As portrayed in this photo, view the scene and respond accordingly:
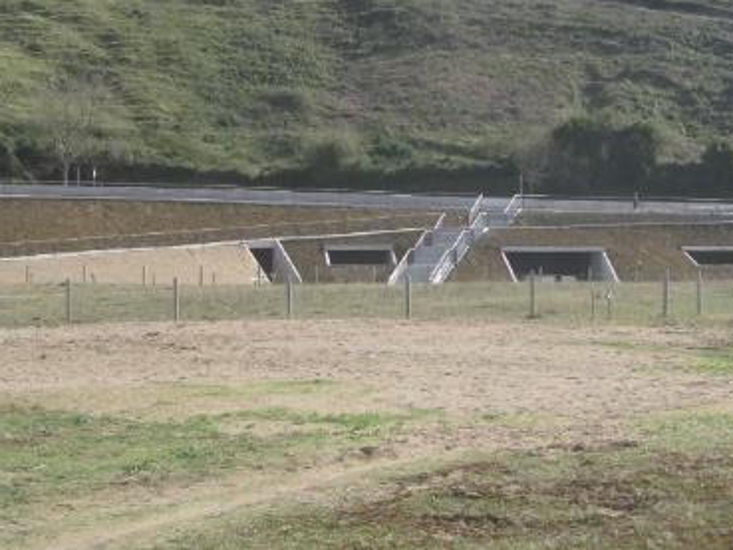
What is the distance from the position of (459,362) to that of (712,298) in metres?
17.3

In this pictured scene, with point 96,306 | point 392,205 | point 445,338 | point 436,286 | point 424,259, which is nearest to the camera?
point 445,338

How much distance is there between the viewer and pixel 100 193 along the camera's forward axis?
71524 mm

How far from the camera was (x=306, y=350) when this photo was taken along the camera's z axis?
93.5 feet

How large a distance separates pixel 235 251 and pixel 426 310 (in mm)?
24761

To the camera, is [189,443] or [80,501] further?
[189,443]

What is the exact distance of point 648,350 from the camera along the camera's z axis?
27.8 m

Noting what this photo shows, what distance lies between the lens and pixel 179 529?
536 inches

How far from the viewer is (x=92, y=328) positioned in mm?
33779

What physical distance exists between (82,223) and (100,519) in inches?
2124

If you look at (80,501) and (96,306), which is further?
(96,306)

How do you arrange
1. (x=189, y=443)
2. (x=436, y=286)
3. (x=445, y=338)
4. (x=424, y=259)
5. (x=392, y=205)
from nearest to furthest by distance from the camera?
(x=189, y=443), (x=445, y=338), (x=436, y=286), (x=424, y=259), (x=392, y=205)

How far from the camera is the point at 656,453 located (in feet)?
49.4

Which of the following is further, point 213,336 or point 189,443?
point 213,336

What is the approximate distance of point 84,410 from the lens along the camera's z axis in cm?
2136

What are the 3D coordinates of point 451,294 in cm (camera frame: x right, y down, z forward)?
(229, 53, 4390)

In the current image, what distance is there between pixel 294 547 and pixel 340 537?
399mm

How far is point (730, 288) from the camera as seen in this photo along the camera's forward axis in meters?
47.6

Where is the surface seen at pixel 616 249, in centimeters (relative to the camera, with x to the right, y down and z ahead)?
(971, -100, 6340)

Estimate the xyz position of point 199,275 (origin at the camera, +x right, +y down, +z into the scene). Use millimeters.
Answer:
(-5520, -3, 54744)

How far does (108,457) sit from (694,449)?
639 centimetres

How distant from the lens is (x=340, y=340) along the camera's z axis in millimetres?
30167

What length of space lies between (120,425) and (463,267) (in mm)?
40663
